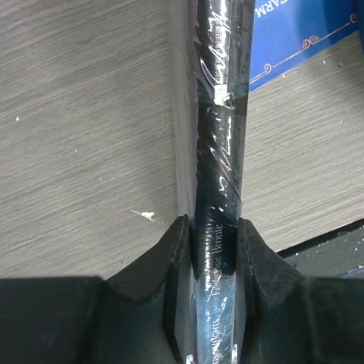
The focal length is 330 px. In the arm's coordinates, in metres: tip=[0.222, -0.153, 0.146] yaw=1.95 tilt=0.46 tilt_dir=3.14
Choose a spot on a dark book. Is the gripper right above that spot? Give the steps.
Dark book: at (221, 113)
Going straight down, the gripper lands at: (209, 222)
Error right in the picture ≈ 0.001 m
Error up in the picture ≈ 0.056 m
Picture right, in the arm's axes = (cos(yaw), sin(yaw)) = (cos(1.95), sin(1.95)) = (-0.370, 0.929)
Picture up, in the arm's axes = (-sin(yaw), cos(yaw)) = (-0.929, -0.370)
Move = error right × picture right + error up × picture up = 0.001 × (-0.370, 0.929) + 0.056 × (-0.929, -0.370) = (-0.052, -0.020) m
Goal = tip + move = (0.222, -0.153) + (-0.052, -0.020) = (0.170, -0.173) m
Distance to move = √((-0.052)² + (-0.020)²) = 0.056 m
Lined up (within 0.02 m)? 0.056 ≥ 0.02, so no
